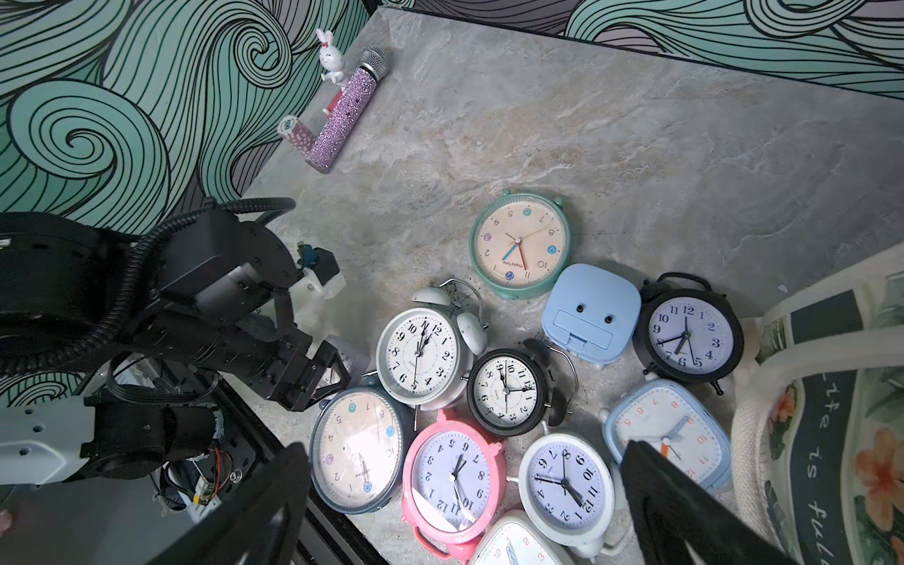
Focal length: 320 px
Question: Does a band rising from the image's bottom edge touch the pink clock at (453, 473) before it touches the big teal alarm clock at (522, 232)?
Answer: yes

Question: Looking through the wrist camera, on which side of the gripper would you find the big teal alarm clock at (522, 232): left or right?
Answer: right

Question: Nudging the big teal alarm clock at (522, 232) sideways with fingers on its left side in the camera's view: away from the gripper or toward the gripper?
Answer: away from the gripper

